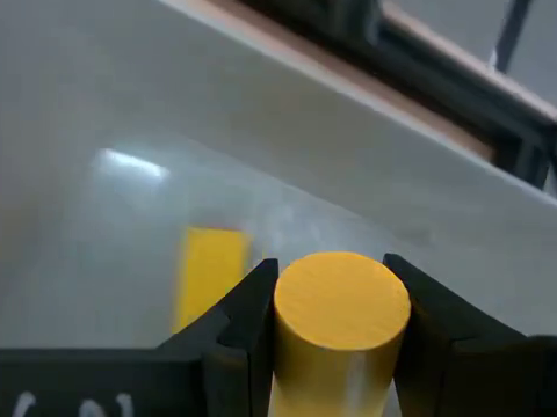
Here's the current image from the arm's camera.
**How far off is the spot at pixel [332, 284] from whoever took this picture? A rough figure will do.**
8 centimeters

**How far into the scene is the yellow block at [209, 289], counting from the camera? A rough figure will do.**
15 centimeters

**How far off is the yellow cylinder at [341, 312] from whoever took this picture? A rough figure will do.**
7 centimeters

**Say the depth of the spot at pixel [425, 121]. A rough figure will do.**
20 centimeters

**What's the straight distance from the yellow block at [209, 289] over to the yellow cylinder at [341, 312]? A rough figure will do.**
8 centimeters

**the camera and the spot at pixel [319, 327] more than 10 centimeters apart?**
no

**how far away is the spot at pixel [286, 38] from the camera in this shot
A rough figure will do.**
19 centimeters

